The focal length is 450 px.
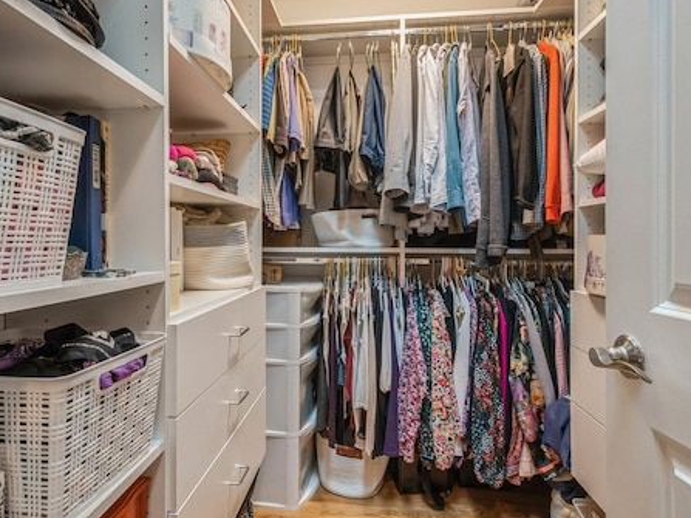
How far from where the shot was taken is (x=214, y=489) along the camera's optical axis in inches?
40.1

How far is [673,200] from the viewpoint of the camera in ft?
2.18

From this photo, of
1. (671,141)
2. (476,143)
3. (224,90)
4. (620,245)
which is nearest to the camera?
(671,141)

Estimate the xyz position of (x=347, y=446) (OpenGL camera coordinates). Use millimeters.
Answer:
(-2, -771, -1901)

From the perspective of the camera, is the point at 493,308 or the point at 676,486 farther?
the point at 493,308

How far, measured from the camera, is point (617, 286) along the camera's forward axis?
81cm

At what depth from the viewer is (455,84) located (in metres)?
1.84

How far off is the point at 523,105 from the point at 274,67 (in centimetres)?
98

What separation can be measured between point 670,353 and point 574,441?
3.66 ft

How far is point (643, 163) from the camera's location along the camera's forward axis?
72 centimetres

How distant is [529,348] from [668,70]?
4.22 ft

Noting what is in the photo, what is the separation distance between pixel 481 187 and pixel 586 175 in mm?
355

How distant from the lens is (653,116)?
27.5 inches

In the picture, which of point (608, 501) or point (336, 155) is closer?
point (608, 501)

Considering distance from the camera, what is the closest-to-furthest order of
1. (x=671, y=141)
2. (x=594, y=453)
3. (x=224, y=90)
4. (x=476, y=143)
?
(x=671, y=141)
(x=224, y=90)
(x=594, y=453)
(x=476, y=143)

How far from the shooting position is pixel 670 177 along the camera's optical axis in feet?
2.19

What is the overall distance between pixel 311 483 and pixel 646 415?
1622 millimetres

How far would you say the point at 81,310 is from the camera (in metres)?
0.84

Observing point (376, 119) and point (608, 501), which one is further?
point (376, 119)

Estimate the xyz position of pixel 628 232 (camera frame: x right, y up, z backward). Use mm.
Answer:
(449, 44, -766)

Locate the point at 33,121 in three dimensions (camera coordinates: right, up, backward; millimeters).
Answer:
(-379, 167, -514)

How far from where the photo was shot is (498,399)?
1.80 metres

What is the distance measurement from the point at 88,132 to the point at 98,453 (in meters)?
0.53
